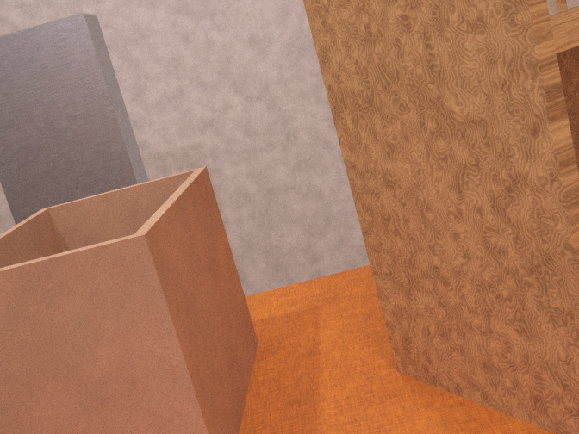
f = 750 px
<question>Which object lies further away from the lens, point <154, 390> or point <514, 33>?</question>
<answer>Point <154, 390>.</answer>
<question>Which object lies further away from the lens, point <210, 344> or point <133, 301>?</question>
<answer>Point <210, 344>.</answer>
<question>Determine whether point <484, 373> is positioned at a distance of less than 28cm from the camera.</question>
<answer>No.</answer>
<question>Estimate how far from the lens point <405, 282> is.</question>
<answer>65.7cm.</answer>
<question>Does point <65, 393> sit beyond the 20cm mark from the camera?</question>
<answer>Yes.</answer>
<question>Give me the direct distance from point <210, 344> to point <154, 390>.</question>
<answer>9.2cm.</answer>
<question>Next, the distance between point <484, 373> and point <65, 393>.</question>
<answer>33.5cm.</answer>
